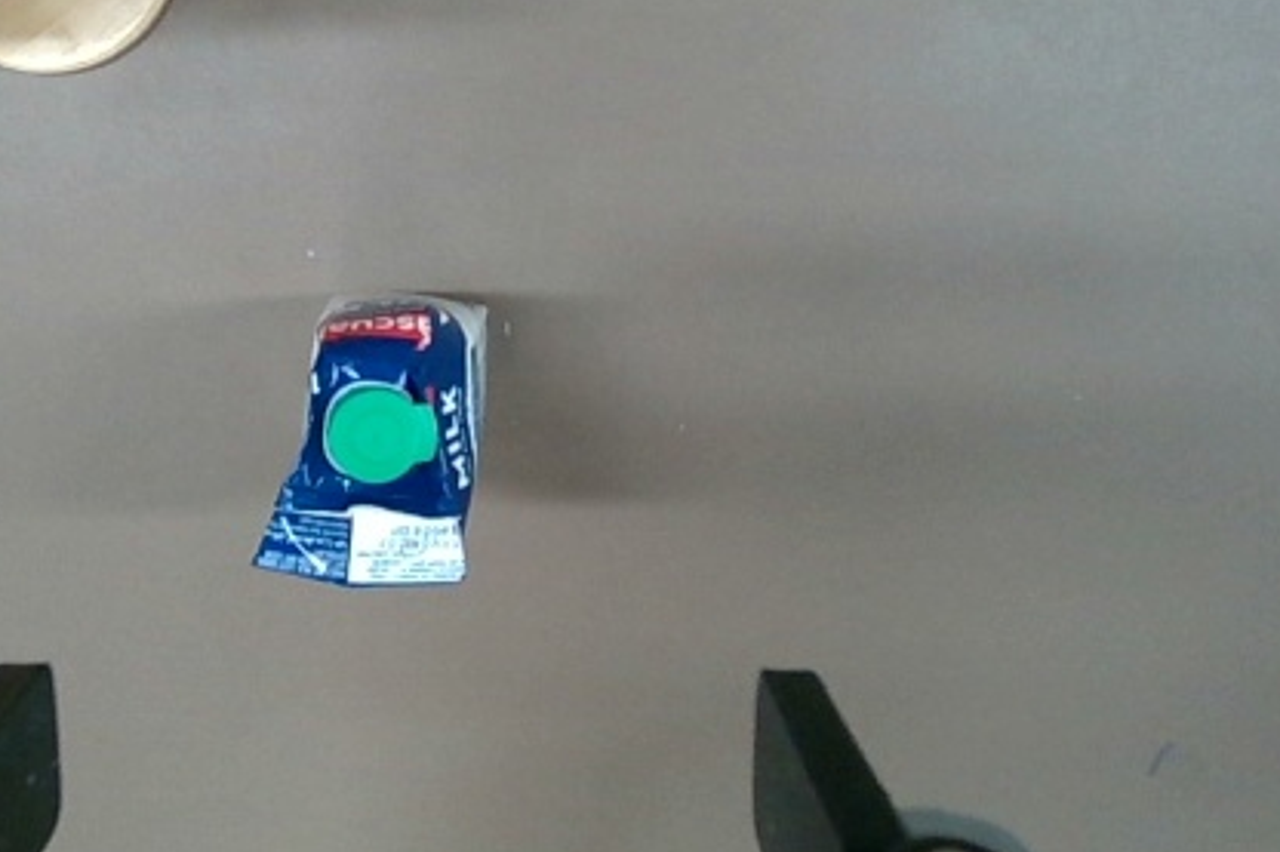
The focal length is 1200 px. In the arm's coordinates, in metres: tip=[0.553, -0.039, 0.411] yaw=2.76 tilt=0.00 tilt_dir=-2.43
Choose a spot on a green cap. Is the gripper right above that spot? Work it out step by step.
Green cap: pixel (380, 432)
Spot straight below the gripper: (451, 402)
Gap right in the image ~ -0.022 m
Gap up in the image ~ -0.001 m
Image right, in the arm's axes = (cos(yaw), sin(yaw)) = (cos(2.76), sin(2.76)) = (-0.928, 0.372)
Image up, in the arm's axes = (-sin(yaw), cos(yaw)) = (-0.372, -0.928)
Move = gap right * image right + gap up * image up = -0.022 * (-0.928, 0.372) + (-0.001) * (-0.372, -0.928) = (0.021, -0.007) m
Goal = tip + move = (0.553, -0.039) + (0.021, -0.007) = (0.574, -0.046) m
Length of the move = sqrt(0.021**2 + (-0.007)**2) = 0.022 m
Lined up (within 0.02 m)? 0.022 >= 0.02, so no
